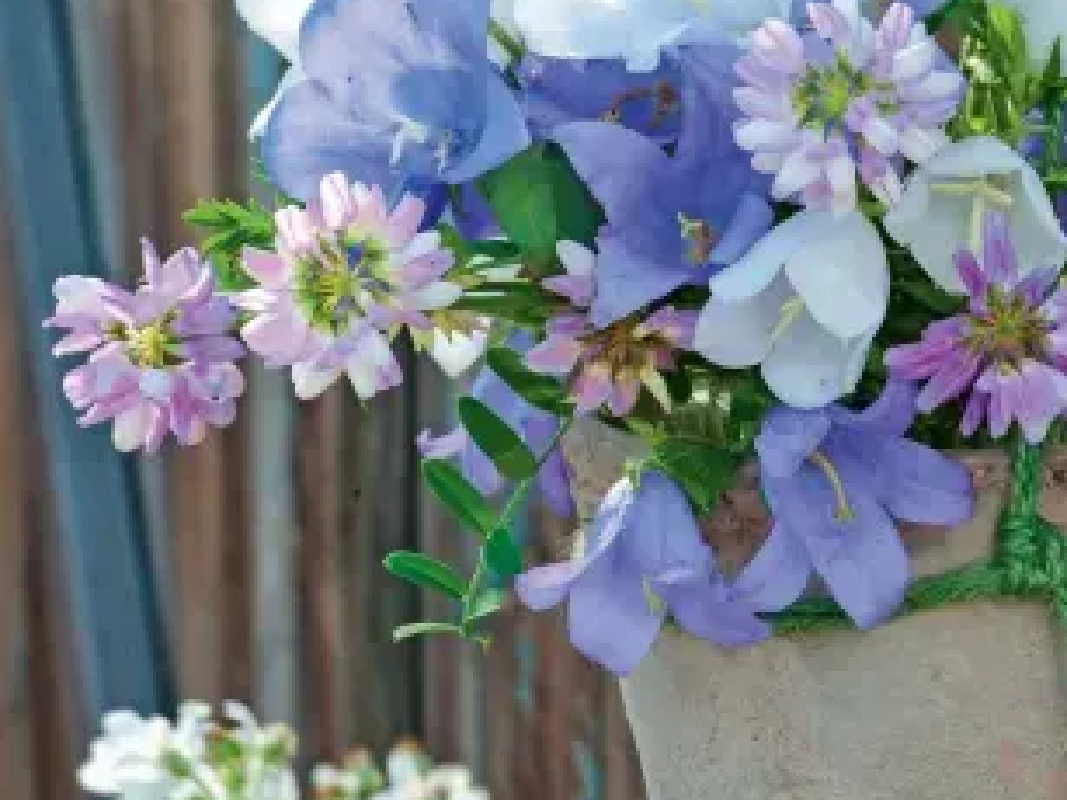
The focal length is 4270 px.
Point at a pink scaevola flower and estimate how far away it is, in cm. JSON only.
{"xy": [842, 102], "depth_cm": 65.1}
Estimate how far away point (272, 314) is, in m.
0.67
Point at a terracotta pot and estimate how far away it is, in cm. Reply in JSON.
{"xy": [947, 753], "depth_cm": 72.1}
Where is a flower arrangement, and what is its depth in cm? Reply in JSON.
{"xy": [742, 140], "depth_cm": 64.8}
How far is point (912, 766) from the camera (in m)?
0.72
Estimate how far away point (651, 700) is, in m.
0.75
